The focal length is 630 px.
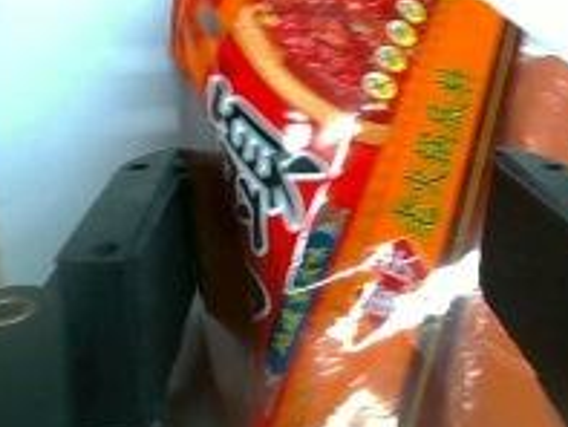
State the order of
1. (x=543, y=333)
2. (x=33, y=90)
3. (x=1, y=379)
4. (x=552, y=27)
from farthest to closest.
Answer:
1. (x=552, y=27)
2. (x=33, y=90)
3. (x=543, y=333)
4. (x=1, y=379)

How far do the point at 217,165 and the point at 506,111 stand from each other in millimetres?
80

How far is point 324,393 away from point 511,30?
12.8cm

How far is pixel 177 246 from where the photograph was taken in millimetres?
101

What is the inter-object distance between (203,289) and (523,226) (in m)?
0.065

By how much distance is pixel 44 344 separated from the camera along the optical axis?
6.8 centimetres

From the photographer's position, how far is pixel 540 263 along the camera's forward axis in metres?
0.089

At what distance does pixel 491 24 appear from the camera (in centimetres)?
18.4

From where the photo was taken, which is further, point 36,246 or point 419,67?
point 419,67

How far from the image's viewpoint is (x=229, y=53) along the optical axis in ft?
0.490

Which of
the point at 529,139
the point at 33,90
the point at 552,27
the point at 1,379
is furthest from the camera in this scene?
the point at 552,27

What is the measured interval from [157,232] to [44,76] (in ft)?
0.227

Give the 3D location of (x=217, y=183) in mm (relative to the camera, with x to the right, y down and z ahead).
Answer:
(-14, -6, 133)

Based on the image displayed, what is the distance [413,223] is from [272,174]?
1.29 inches

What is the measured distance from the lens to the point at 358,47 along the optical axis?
0.165 metres

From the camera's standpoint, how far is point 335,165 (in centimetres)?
14.2

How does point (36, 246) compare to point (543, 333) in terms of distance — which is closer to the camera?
point (543, 333)

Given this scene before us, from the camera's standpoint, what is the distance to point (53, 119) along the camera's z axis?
13.5cm

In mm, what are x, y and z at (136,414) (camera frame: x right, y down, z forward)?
(-20, 27, 83)

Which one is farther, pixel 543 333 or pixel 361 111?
pixel 361 111

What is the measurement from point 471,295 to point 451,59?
0.242 ft

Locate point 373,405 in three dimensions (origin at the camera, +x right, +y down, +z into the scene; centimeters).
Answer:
(1.6, 3.5, 11.2)

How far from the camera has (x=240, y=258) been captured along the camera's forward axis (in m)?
0.122
